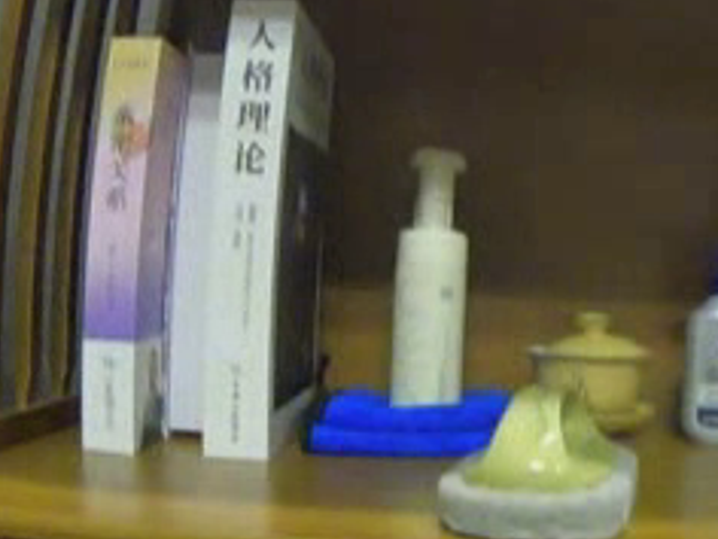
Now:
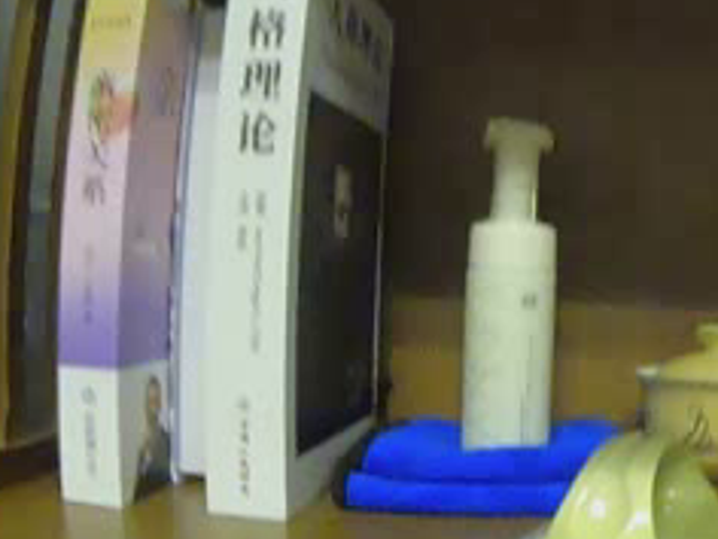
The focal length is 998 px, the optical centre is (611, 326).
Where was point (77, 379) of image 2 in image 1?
[101, 350]
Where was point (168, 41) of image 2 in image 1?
[172, 79]
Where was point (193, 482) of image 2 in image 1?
[184, 435]
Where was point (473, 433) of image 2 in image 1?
[401, 397]
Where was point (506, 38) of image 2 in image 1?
[425, 73]
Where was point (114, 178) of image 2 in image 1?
[133, 190]
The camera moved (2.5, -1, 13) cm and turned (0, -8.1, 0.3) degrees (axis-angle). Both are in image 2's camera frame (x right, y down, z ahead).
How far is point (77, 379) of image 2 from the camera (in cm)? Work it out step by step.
Match in image 1: (101, 350)
Lens distortion: too large to triangulate
Estimated depth: about 36.6 cm
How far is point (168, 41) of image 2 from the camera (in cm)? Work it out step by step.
Match in image 1: (172, 79)
Lens distortion: too large to triangulate
Estimated depth: about 38.4 cm
